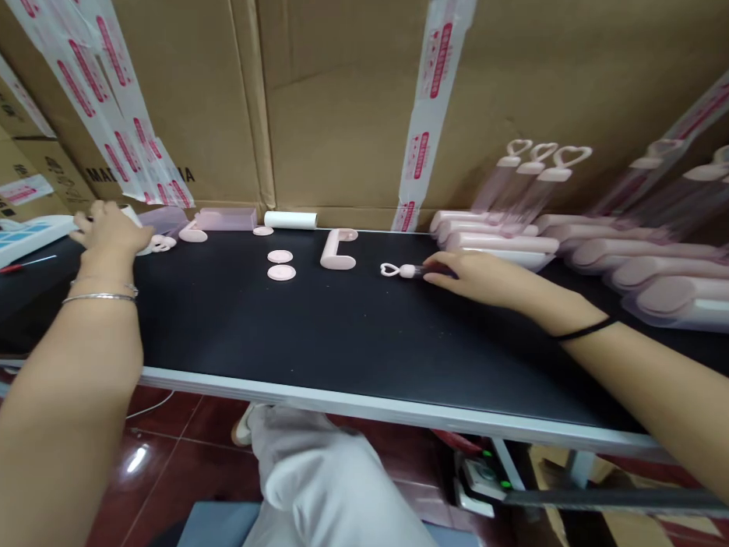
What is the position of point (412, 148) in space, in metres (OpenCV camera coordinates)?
(0.066, -0.254, 0.409)

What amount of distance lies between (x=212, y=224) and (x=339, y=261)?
0.290 m

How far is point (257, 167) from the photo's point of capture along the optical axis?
15.45 inches

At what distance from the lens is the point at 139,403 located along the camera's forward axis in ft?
2.512

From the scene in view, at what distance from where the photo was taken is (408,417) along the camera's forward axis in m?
0.203

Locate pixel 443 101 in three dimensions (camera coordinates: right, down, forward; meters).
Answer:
(0.098, -0.306, 0.370)

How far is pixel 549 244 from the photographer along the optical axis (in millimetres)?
404

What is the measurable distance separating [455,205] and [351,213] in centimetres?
17.8

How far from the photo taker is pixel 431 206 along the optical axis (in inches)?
19.28

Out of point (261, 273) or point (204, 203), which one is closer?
point (261, 273)

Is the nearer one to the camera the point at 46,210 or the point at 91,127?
the point at 91,127

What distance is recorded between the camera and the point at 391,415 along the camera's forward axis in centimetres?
20.2

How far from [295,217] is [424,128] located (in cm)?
25.6

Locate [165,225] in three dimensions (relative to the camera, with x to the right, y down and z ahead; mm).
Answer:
(-387, -126, 398)

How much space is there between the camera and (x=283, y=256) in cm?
36.1

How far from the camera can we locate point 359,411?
19.9 centimetres

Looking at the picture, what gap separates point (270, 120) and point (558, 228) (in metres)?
0.495

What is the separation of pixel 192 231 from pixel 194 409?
32.56 inches

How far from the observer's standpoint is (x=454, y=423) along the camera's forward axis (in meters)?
0.208

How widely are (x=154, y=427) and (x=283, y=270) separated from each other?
960 mm
